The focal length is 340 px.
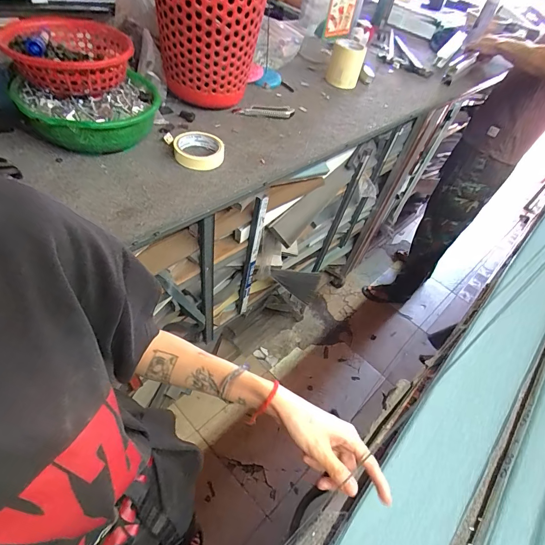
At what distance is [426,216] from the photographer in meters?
1.553

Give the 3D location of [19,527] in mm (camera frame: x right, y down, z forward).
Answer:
(-144, 146, 180)

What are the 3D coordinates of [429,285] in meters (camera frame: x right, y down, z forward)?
(0.928, 0.087, 1.976)

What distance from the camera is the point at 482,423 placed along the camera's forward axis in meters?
0.476

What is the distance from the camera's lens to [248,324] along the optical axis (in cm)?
144.6

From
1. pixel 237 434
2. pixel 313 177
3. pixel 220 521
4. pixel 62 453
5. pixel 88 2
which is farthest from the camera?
pixel 88 2

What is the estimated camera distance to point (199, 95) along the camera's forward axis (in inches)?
30.15

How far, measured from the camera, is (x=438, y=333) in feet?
5.636

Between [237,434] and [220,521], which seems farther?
[237,434]

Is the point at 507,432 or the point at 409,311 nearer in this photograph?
the point at 507,432

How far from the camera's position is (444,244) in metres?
1.587

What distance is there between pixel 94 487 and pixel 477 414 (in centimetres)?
50.9

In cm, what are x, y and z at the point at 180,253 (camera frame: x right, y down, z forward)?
(-19.6, -3.7, 72.6)

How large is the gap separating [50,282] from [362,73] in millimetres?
1153

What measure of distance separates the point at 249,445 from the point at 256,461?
2.41 inches

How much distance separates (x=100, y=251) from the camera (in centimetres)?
26.5

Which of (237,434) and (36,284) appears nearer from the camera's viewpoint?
(36,284)

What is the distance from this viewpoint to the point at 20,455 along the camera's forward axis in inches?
6.86

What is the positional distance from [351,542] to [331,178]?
0.866 m

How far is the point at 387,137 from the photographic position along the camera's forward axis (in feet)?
3.661

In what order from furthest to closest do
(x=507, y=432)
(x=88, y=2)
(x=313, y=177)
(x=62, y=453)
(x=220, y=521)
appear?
(x=88, y=2) > (x=220, y=521) > (x=313, y=177) > (x=507, y=432) > (x=62, y=453)

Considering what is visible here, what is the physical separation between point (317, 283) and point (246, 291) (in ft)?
0.816

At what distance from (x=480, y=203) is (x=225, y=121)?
112.7cm
